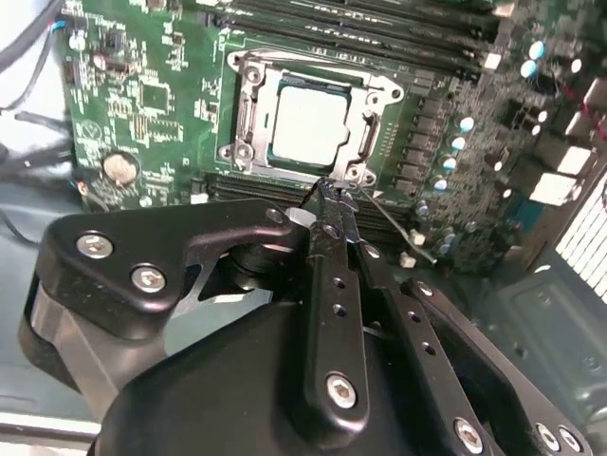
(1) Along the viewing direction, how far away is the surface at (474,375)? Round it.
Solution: approximately 0.09 metres
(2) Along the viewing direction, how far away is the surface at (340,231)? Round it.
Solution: approximately 0.12 metres
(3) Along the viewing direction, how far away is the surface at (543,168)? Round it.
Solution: approximately 0.22 metres
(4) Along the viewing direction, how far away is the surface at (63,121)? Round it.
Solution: approximately 0.24 metres
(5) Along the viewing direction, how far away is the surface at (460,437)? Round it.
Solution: approximately 0.06 metres
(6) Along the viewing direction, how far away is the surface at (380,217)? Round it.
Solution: approximately 0.26 metres
